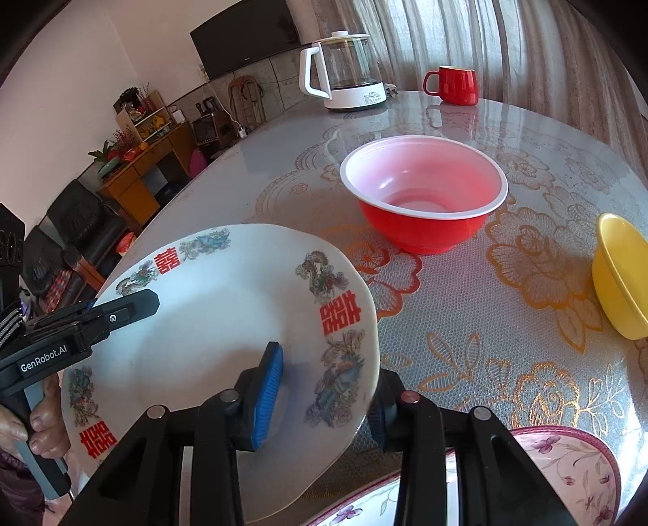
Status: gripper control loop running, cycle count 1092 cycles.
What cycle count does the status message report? 1092 cycles
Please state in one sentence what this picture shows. A hand-held gripper is positioned at a large decorated white plate on a round table that also holds bowls, a mug and a kettle.
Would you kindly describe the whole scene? A round table with a floral covering holds a large white plate, a red bowl, a yellow bowl, a red mug, a glass and white kettle, and part of another plate with a floral design. A black gripper with a person's hand beside it reaches in from the near side. Behind the table are dark chairs, a wooden desk, a wall-mounted screen and pale curtains.
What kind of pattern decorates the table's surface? A floral pattern
Is the distance from the camera to the plate located at column 211, row 324 greater than the distance to the point at column 172, row 149? Return JSON. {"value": false}
